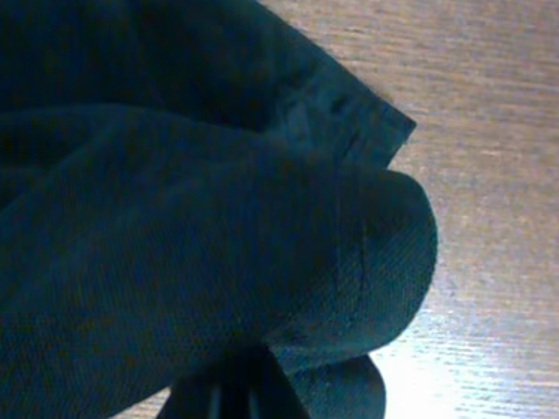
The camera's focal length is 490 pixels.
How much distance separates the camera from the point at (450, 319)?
22.3 cm

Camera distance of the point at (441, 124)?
21.8 cm

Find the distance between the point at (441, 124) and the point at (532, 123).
4.3 cm

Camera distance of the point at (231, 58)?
19.6 cm

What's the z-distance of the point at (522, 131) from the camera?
22.5 cm

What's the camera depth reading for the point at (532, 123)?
22.6 cm

